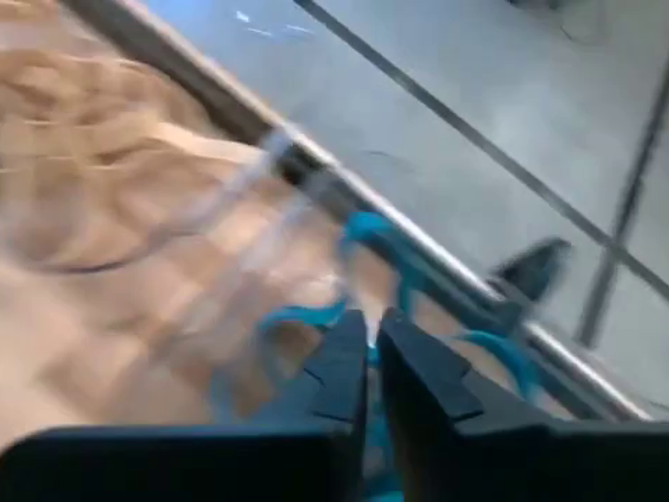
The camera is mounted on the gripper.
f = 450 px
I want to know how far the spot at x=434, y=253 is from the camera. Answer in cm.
31.2 cm from the camera.
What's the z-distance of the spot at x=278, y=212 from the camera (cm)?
It's 30.0 cm away.
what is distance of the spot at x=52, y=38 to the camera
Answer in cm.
Approximately 25.5 cm.
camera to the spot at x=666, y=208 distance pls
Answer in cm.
199.5 cm.
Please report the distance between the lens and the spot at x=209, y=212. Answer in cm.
28.3 cm or so.
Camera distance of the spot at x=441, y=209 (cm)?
Its depth is about 152.9 cm.
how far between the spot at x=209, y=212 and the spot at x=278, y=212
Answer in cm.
That's roughly 4.4 cm.
